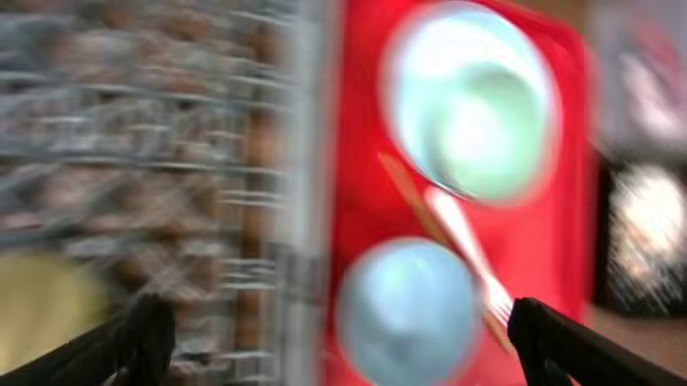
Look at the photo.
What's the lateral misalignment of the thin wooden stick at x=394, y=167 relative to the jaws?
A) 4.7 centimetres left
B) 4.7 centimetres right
B)
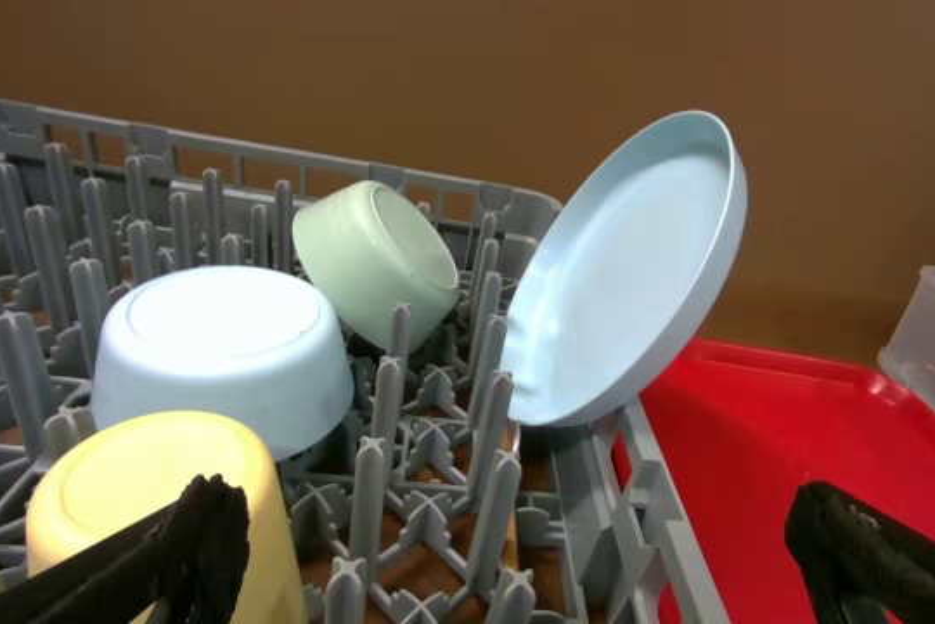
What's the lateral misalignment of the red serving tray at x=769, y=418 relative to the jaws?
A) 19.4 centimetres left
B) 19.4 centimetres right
B)
